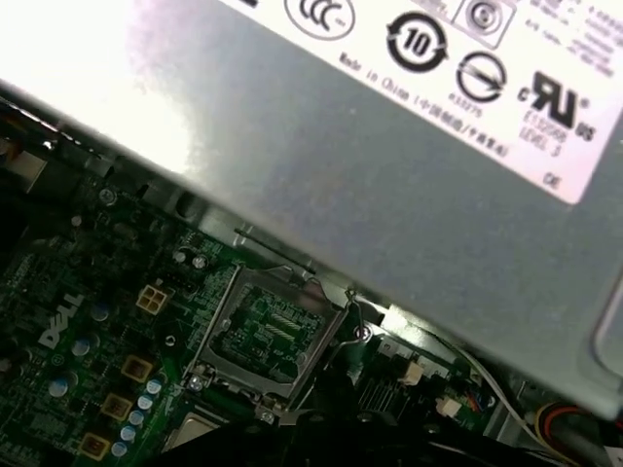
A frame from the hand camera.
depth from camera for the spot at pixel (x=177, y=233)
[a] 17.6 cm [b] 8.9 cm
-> [a]
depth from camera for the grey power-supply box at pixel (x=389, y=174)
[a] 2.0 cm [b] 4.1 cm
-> [b]
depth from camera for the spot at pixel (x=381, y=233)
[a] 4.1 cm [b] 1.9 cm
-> [a]
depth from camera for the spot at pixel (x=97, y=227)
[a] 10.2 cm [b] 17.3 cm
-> [b]
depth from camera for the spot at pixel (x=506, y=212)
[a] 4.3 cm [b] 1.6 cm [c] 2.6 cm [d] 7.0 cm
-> [a]
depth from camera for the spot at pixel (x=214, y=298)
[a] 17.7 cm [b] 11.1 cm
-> [a]
